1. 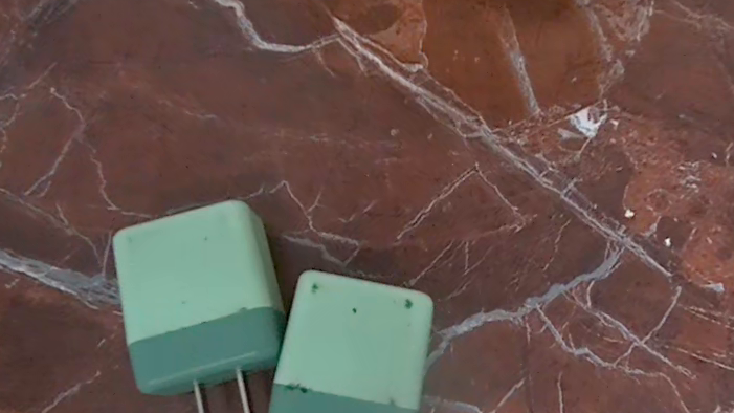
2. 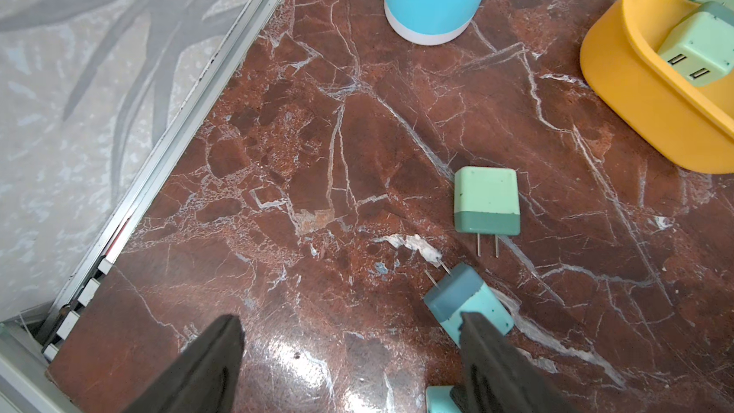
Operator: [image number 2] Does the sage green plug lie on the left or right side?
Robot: Right
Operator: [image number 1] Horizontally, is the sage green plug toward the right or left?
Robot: Left
